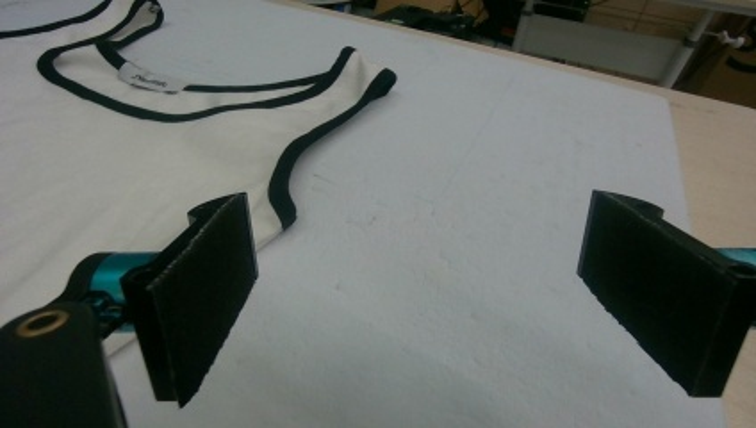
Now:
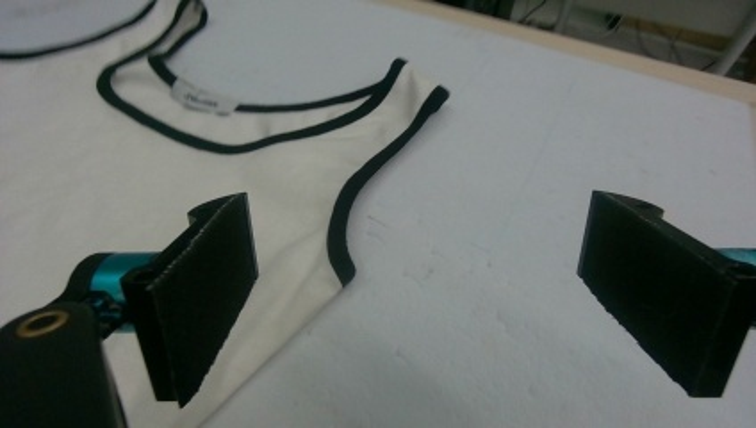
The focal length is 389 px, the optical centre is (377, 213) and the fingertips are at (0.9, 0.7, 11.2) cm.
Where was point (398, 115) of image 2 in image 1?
[347, 94]
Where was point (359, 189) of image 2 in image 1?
[303, 149]
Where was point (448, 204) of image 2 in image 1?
[393, 165]
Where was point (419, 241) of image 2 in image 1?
[364, 194]
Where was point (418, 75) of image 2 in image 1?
[366, 60]
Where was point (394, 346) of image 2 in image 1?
[335, 280]
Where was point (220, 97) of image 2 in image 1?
[169, 78]
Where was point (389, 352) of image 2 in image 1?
[329, 285]
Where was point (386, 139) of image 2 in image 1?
[333, 112]
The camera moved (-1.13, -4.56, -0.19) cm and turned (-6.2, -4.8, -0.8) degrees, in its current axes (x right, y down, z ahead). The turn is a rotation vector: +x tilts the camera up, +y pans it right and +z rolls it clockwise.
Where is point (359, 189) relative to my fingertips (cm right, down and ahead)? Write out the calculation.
Match in image 1: (303, 149)
Lens distortion: small
Corrected for the turn = (303, 149) rotated by (6.2, 4.8, 0.8) degrees = (336, 105)
Parallax in y = 105 - 189 = -84 px
Pixels from centre = 105 - 213 = -108 px
Depth = (focal length * move down - pixels from centre * move ahead) / parallax = (389 * (-4.56) - (-108) * (-0.19)) / (-84) = (-1773.84 - 20.52) / (-84) = -1794.36 / (-84) = 21.4 cm
Right of the camera = (x - centre x) * depth / focal length = (359 - 377) * 21.4 / 389 = -1.0 cm
Down from the camera = (y - centre y) * depth / focal length = (189 - 213) * 21.4 / 389 = -1.3 cm
From the fingertips = (right, down, depth) - fingertips = (-1.0, -1.3, 21.4) - (0.9, 0.7, 11.2) = (-1.9, -2.0, 10.2) cm
Between the fingers? no
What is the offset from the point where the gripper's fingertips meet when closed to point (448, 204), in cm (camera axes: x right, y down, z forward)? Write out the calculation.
Match in image 1: (393, 165)
Lens distortion: small
Corrected for the turn = (393, 165) rotated by (6.2, 4.8, 0.8) degrees = (427, 121)
Parallax in y = 121 - 204 = -83 px
Pixels from centre = 121 - 213 = -92 px
Depth = (focal length * move down - pixels from centre * move ahead) / parallax = (389 * (-4.56) - (-92) * (-0.19)) / (-83) = (-1773.84 - 17.48) / (-83) = -1791.32 / (-83) = 21.6 cm
Right of the camera = (x - centre x) * depth / focal length = (448 - 377) * 21.6 / 389 = 3.9 cm
Down from the camera = (y - centre y) * depth / focal length = (204 - 213) * 21.6 / 389 = -0.5 cm
From the fingertips = (right, down, depth) - fingertips = (3.9, -0.5, 21.6) - (0.9, 0.7, 11.2) = (3.0, -1.2, 10.4) cm
Between the fingers? no
